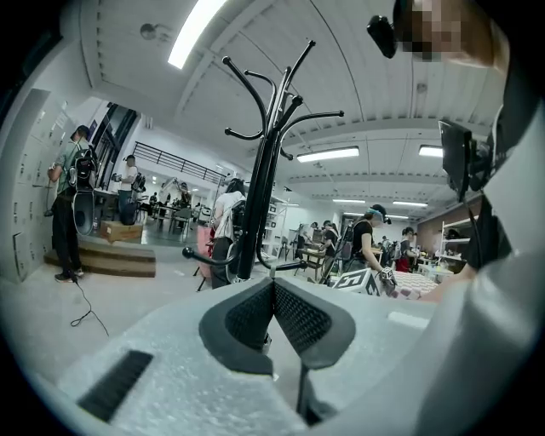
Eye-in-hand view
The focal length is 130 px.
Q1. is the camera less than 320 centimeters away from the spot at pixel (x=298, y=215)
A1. No.

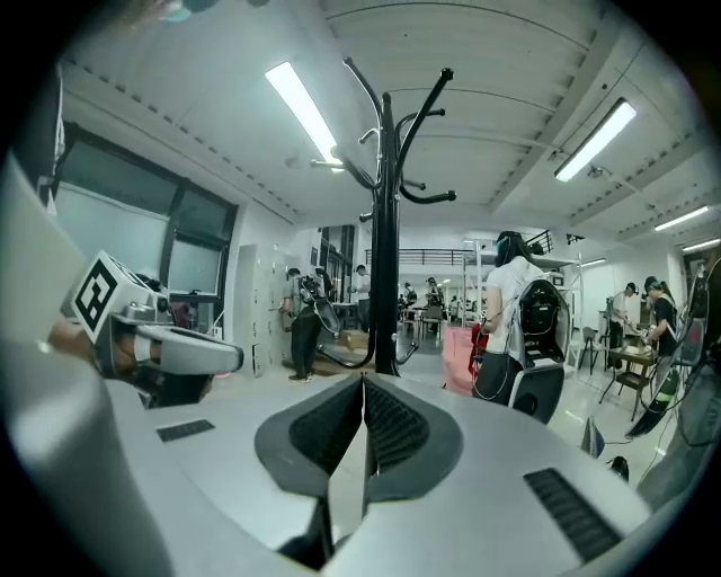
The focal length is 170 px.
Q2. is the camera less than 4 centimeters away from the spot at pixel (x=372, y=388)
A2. No.

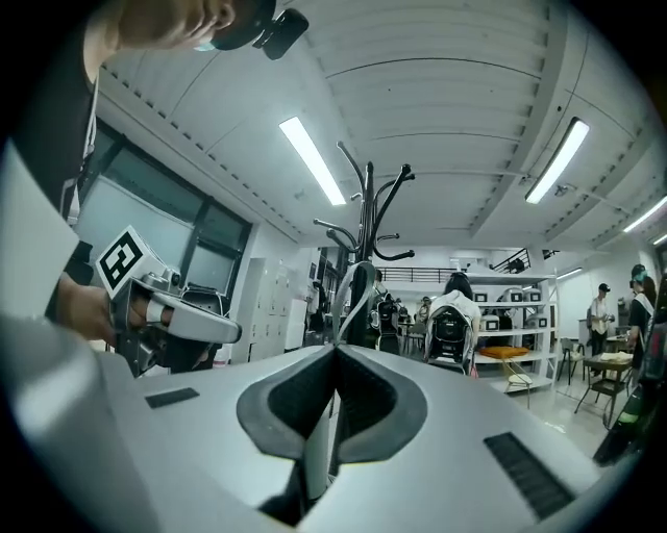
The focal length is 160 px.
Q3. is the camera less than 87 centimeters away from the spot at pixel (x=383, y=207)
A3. Yes.

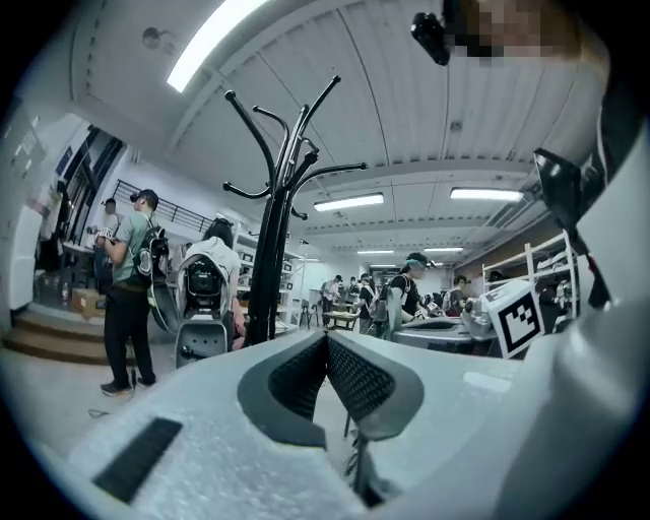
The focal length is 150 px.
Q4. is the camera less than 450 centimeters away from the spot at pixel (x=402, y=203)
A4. Yes.

